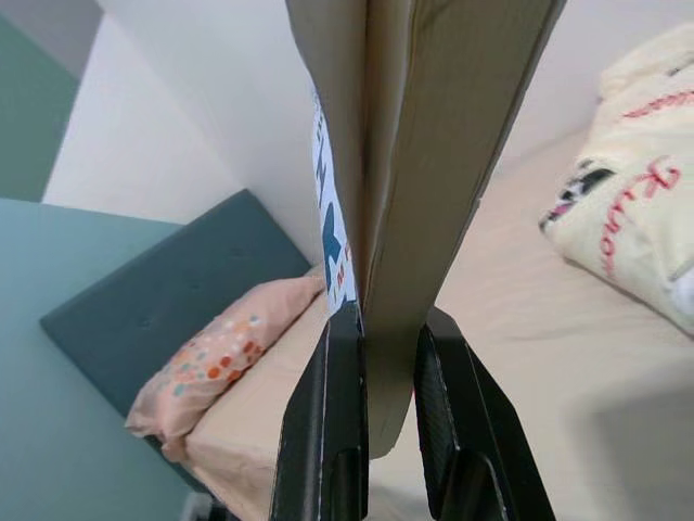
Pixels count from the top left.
Q: What is the depth value of the surface at (x=512, y=444)?
A: Seen from the camera, the surface at (x=512, y=444) lies at a depth of 6.7cm.
Q: Please give distance of the spotted peach pillow seen at (x=207, y=364) from the surface at (x=141, y=419).
A: Straight-line distance, the spotted peach pillow seen at (x=207, y=364) to the surface at (x=141, y=419): 26.5cm.
Q: If you measured from the camera, would the surface at (x=569, y=407) or the surface at (x=141, y=419) be closer?
A: Looking at the surface at (x=569, y=407) and the surface at (x=141, y=419), the camera sits closer to the surface at (x=569, y=407).
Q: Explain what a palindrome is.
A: A palindrome is a word or phrase that reads the same forwards and backwards.
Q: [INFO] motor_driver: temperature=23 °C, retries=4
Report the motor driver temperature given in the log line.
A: 23 °C
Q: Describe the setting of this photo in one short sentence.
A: It looks like a bedroom, with the gripper above a bed.
Q: From where this photo was taken, how far away is the spotted peach pillow seen at (x=207, y=364)?
A: The depth at the spotted peach pillow seen at (x=207, y=364) is 117.8cm.
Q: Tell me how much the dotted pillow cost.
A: Can't tell from the photo.
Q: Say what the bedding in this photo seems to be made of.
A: Fabric, perhaps cotton.
